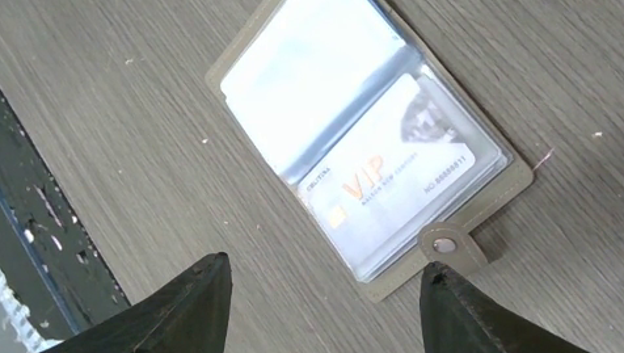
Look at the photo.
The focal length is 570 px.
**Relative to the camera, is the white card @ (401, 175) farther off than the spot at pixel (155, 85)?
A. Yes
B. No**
B.

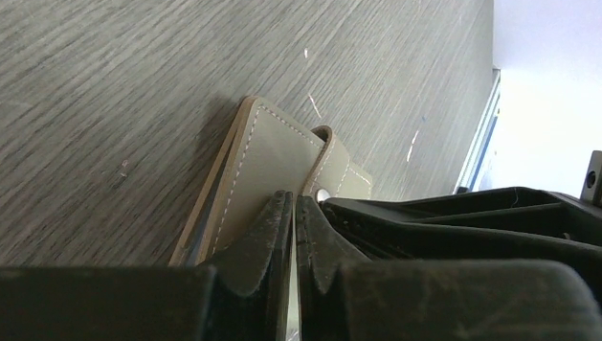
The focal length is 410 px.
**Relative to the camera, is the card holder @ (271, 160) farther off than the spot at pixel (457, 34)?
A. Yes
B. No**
B.

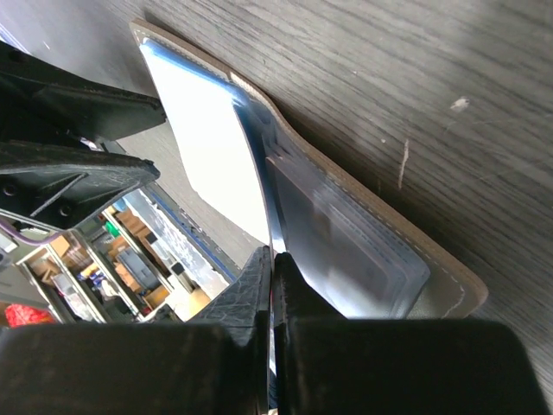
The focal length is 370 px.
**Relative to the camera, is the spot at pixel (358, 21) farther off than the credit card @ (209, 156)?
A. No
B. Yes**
A.

